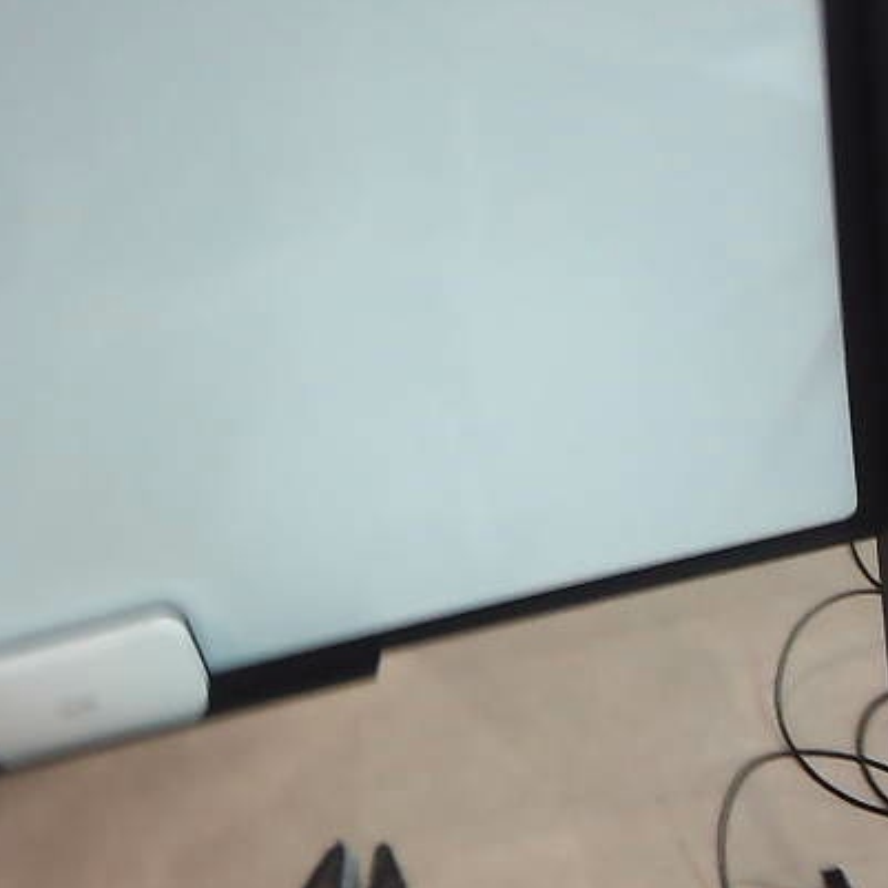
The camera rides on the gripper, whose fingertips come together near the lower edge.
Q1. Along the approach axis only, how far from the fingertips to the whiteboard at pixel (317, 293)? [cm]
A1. About 39.4 cm.

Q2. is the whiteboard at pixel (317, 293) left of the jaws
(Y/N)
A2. Y

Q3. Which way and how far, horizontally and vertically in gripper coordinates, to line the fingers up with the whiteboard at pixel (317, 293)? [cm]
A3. 6.6 cm left; 10.0 cm down.

